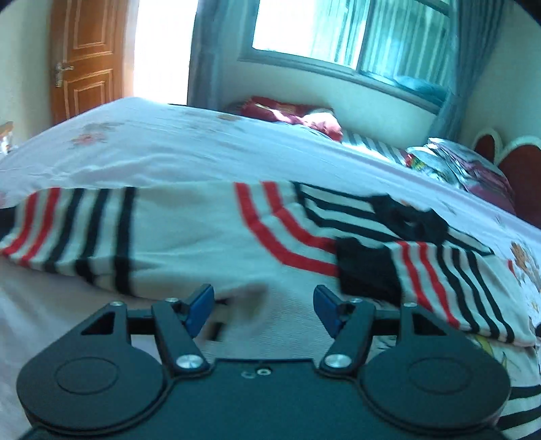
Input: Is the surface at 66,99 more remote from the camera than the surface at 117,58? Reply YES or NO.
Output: NO
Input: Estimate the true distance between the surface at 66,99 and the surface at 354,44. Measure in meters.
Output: 2.26 m
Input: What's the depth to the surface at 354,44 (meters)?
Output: 1.44 m
